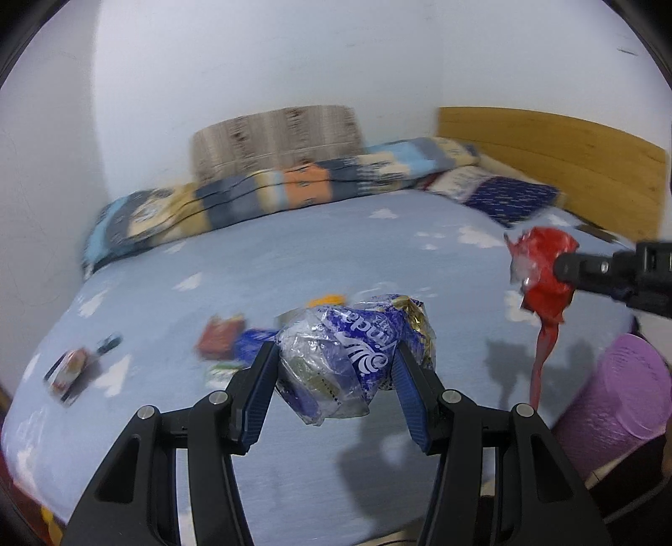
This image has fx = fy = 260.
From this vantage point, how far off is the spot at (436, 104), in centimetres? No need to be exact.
roughly 122 cm
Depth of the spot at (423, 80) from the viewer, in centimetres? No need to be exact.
roughly 112 cm
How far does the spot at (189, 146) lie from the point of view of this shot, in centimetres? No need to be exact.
roughly 97 cm
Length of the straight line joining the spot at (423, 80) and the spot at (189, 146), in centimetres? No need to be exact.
roughly 135 cm
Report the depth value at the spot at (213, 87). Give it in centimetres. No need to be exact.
roughly 86 cm
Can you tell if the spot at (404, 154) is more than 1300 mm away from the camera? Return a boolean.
false
